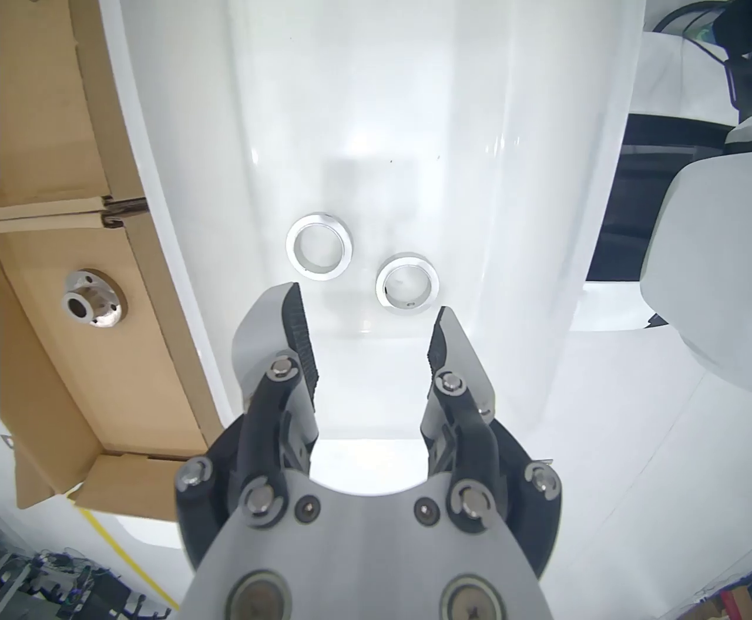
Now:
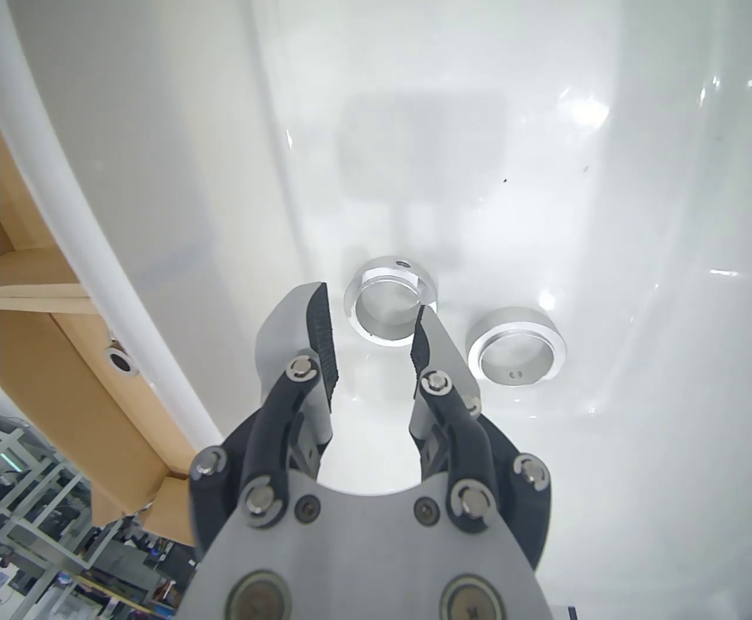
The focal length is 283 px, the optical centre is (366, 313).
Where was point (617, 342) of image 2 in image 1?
[473, 276]
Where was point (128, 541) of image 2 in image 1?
[36, 593]
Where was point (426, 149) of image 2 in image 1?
[342, 137]
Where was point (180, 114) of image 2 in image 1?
[169, 96]
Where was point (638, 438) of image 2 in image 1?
[502, 356]
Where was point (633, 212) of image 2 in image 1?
[468, 183]
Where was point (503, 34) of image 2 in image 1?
[385, 71]
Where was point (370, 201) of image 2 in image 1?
[306, 169]
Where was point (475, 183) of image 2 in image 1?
[373, 161]
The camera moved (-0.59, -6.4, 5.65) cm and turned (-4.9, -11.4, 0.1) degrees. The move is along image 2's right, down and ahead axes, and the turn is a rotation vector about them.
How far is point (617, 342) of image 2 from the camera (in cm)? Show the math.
Match in image 1: (473, 276)
Lens distortion: too large to triangulate
Estimated depth ≈ 14.4 cm
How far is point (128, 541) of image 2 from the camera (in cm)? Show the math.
Match in image 1: (36, 593)
Lens distortion: too large to triangulate
Estimated depth ≈ 290.2 cm
